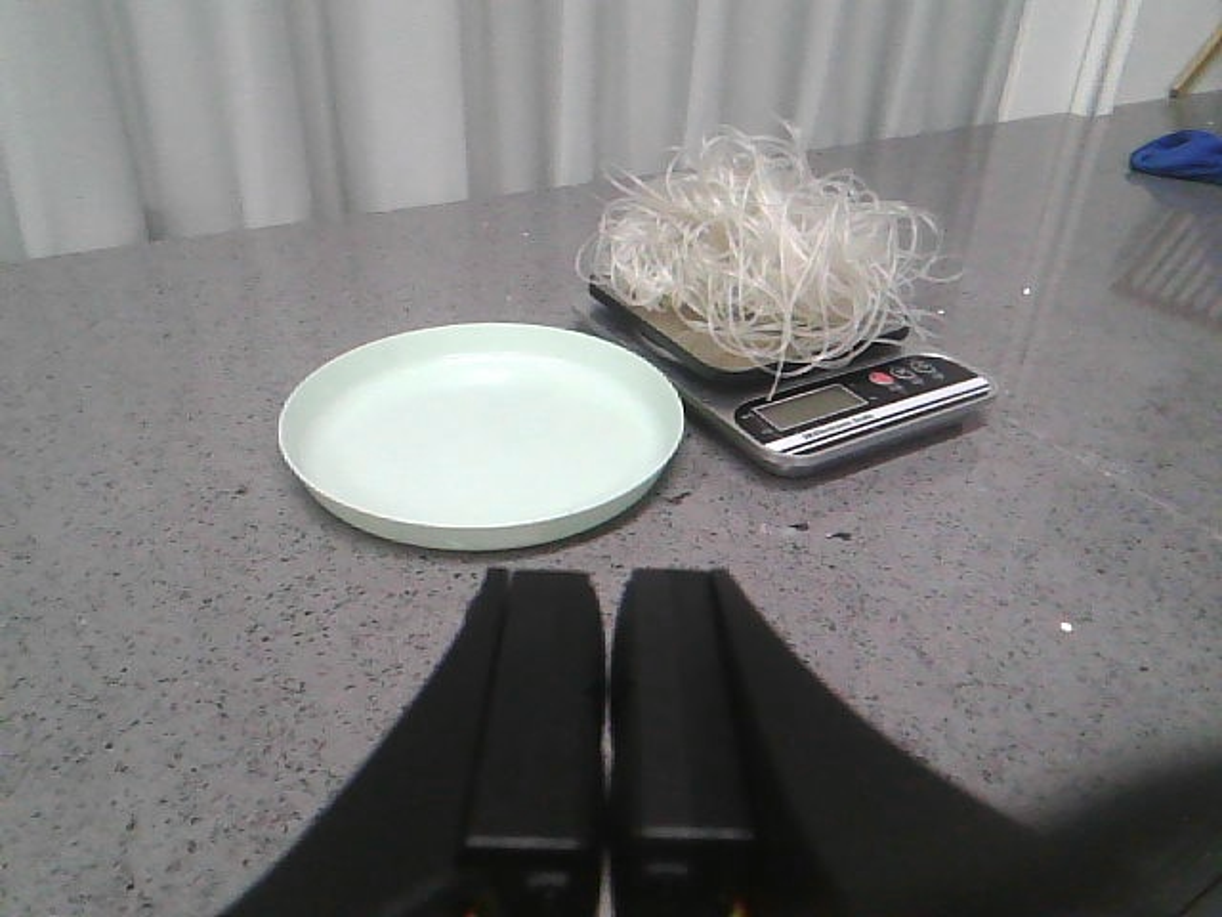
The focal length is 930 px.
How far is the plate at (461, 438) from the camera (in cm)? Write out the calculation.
Real size: about 17.9 cm
Edge pixels: (279, 436), (680, 436)
Size in pixels = 680 - 279 = 401 px
Distance = focal length * real size / size in pixels = 930 * 17.9 / 401 = 41.5 cm
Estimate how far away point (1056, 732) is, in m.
0.31
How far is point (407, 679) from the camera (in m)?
0.32
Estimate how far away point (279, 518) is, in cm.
39.2
